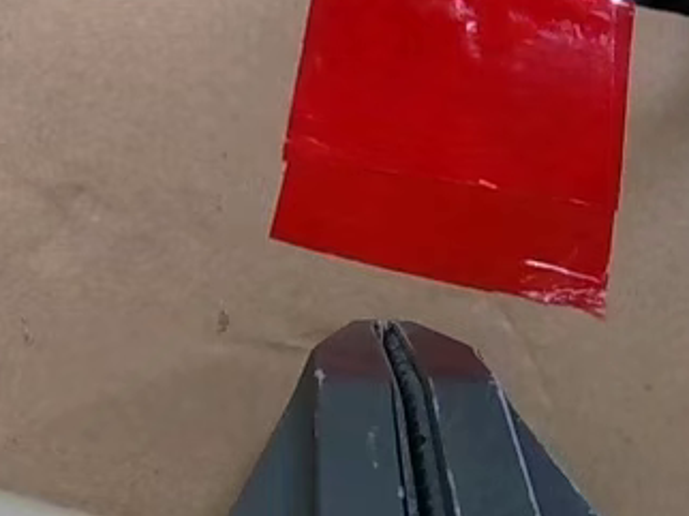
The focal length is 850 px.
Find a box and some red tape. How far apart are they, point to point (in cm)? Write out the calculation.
Box: pixel (54, 307), depth ~ 10.0 cm
Red tape: pixel (456, 118), depth ~ 11.4 cm
Difference across the image ~ 5.6 cm
Depth difference = 11.4 - 10.0 = 1.4 cm
Distance = sqrt(difference across the image**2 + depth difference**2) = sqrt(5.6**2 + 1.4**2) = 5.8 cm
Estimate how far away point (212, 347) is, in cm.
10.0
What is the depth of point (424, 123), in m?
0.114
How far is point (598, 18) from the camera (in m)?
0.121
